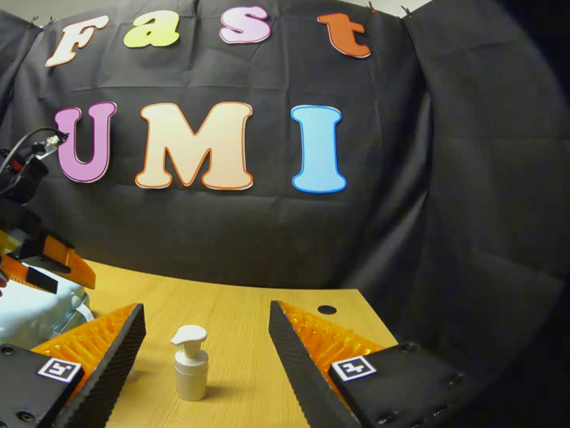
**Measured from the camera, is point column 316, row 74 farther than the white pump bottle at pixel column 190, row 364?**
yes

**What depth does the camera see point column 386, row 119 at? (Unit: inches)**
roughly 31.0 inches

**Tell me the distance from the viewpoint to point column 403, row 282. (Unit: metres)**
roughly 0.885 metres

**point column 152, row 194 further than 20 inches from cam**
yes

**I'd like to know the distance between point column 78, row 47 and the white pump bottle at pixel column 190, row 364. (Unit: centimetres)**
roughly 130.7 centimetres

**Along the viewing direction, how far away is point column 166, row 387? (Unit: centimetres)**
roughly 30.4 centimetres

